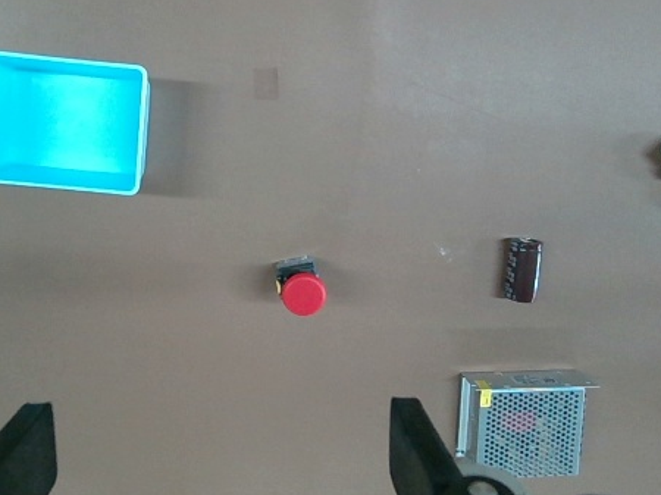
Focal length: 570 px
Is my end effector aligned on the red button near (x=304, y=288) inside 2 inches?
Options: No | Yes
No
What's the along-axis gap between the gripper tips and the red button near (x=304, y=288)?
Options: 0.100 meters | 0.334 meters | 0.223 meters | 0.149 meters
0.334 meters
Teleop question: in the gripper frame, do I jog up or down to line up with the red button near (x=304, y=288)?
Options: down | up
down
